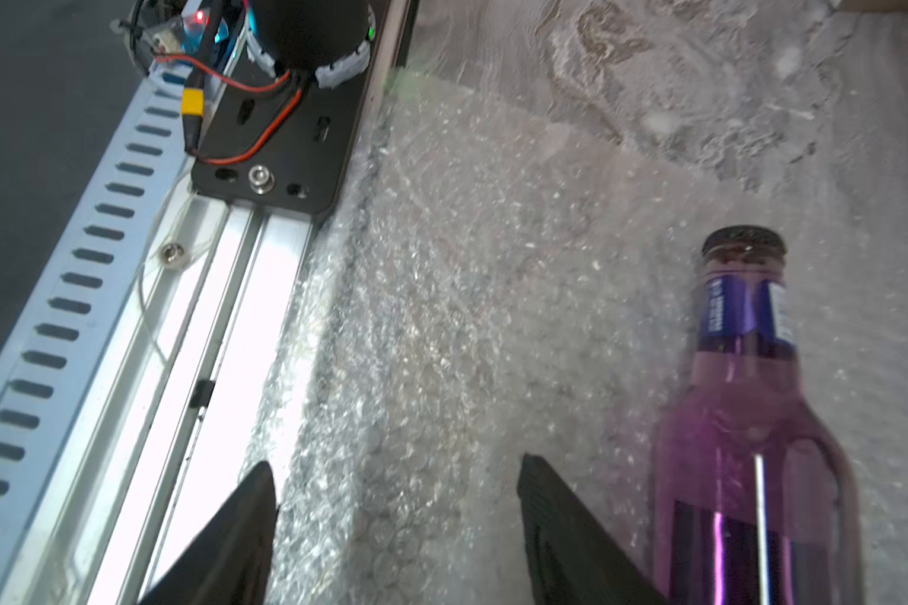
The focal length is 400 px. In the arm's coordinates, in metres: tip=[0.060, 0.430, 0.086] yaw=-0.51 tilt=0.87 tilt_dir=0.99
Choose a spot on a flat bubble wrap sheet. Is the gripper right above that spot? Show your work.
Flat bubble wrap sheet: pixel (442, 305)
Going straight down, the gripper lands at: (391, 465)
Offset right in the picture ≈ 0.021 m
Offset up in the picture ≈ 0.062 m
Picture right, in the arm's axes = (cos(yaw), sin(yaw)) = (cos(-0.51), sin(-0.51)) = (0.873, -0.488)
Picture up, in the arm's axes = (-sin(yaw), cos(yaw)) = (0.488, 0.873)
Move = offset right × picture right + offset up × picture up = 0.021 × (0.873, -0.488) + 0.062 × (0.488, 0.873) = (0.049, 0.044) m
New position = tip + move = (0.060, 0.430) + (0.049, 0.044) = (0.109, 0.474) m
Distance to move = √(0.049² + 0.044²) = 0.066 m
Lined up (within 0.02 m)? 0.066 ≥ 0.02, so no
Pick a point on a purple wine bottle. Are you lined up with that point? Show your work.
Purple wine bottle: pixel (744, 459)
Going straight down, the gripper lands at: (391, 465)
Offset right in the picture ≈ 0.119 m
Offset up in the picture ≈ 0.004 m
Picture right, in the arm's axes = (cos(yaw), sin(yaw)) = (cos(-0.51), sin(-0.51)) = (0.873, -0.488)
Picture up, in the arm's axes = (-sin(yaw), cos(yaw)) = (0.488, 0.873)
Move = offset right × picture right + offset up × picture up = 0.119 × (0.873, -0.488) + 0.004 × (0.488, 0.873) = (0.106, -0.055) m
New position = tip + move = (0.060, 0.430) + (0.106, -0.055) = (0.166, 0.375) m
Distance to move = √(0.106² + (-0.055)²) = 0.119 m
Lined up (within 0.02 m)? 0.119 ≥ 0.02, so no
